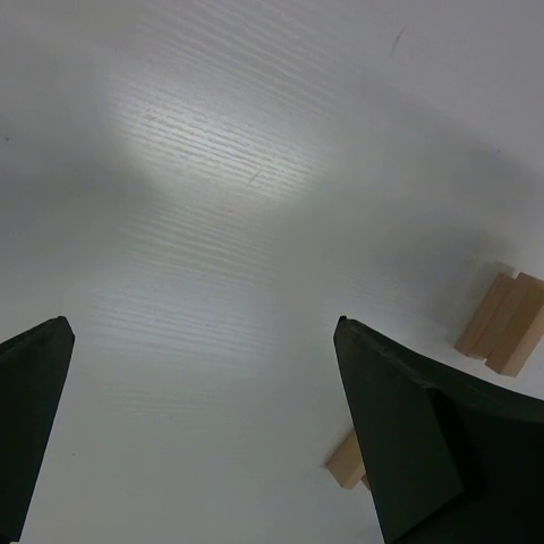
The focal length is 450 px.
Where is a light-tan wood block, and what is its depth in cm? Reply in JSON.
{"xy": [502, 283], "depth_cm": 36.1}
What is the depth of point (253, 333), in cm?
29.3
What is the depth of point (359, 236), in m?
0.293
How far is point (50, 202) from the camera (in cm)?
21.4
